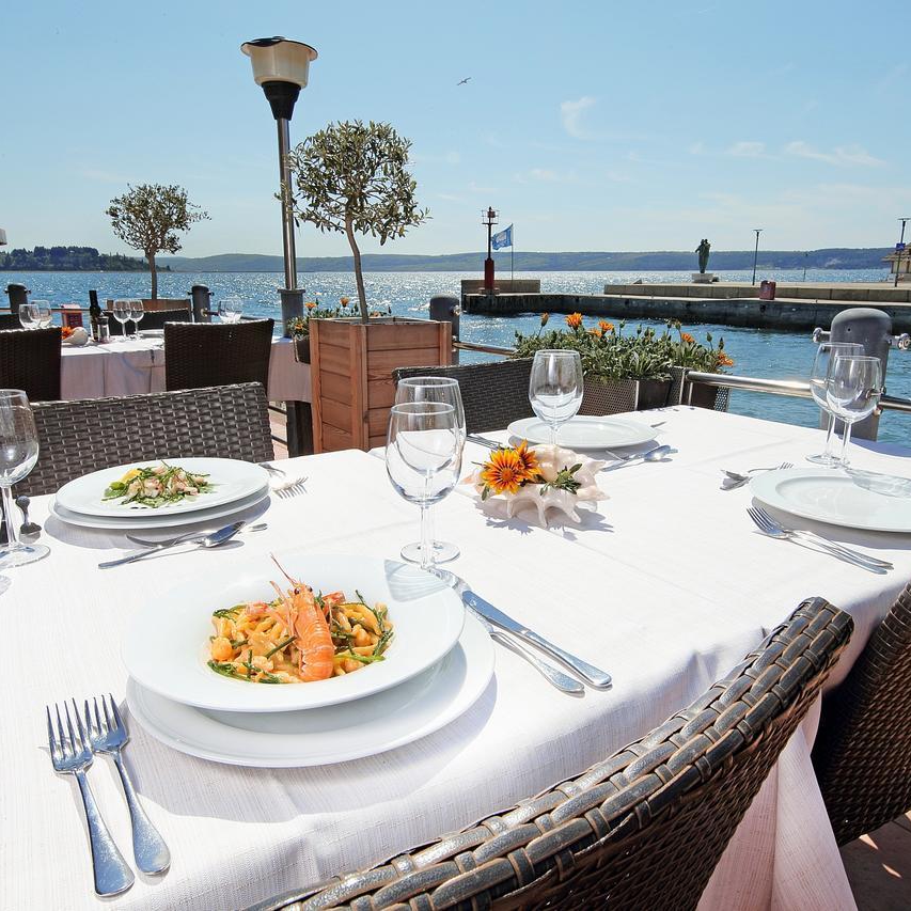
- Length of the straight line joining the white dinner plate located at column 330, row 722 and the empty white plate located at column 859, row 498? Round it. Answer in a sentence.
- The segment joining the white dinner plate located at column 330, row 722 and the empty white plate located at column 859, row 498 has a length of 85 cm.
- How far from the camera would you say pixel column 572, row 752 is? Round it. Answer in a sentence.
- The distance between the lens and pixel column 572, row 752 is 61 cm.
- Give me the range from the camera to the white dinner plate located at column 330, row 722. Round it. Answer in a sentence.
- In camera coordinates, the white dinner plate located at column 330, row 722 has a depth of 60 cm.
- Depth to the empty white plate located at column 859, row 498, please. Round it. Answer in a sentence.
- In this image, the depth of the empty white plate located at column 859, row 498 is roughly 112 cm.
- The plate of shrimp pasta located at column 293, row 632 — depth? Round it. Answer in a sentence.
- The distance from the camera to the plate of shrimp pasta located at column 293, row 632 is 66 cm.
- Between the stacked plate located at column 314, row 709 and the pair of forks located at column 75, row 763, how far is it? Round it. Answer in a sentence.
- A string stretched from the pair of forks located at column 75, row 763 to the stacked plate located at column 314, row 709 would measure 17 cm.
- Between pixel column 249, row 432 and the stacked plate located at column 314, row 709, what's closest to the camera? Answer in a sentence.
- Of pixel column 249, row 432 and the stacked plate located at column 314, row 709, the lower depth value goes to the stacked plate located at column 314, row 709.
